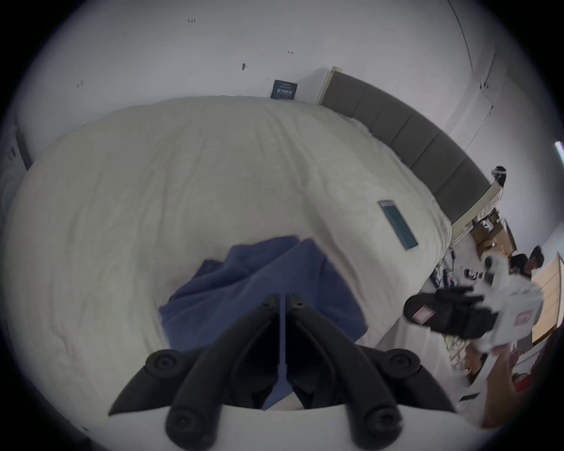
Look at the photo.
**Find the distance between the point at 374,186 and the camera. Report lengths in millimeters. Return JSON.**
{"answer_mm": 463}

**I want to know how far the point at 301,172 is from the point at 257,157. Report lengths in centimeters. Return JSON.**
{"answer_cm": 11.1}

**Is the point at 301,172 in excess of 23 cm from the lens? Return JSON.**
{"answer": true}

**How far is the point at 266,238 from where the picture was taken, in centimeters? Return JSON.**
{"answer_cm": 26.3}

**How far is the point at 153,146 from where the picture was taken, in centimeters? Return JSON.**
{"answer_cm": 31.2}

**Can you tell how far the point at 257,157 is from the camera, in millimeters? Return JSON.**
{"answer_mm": 375}

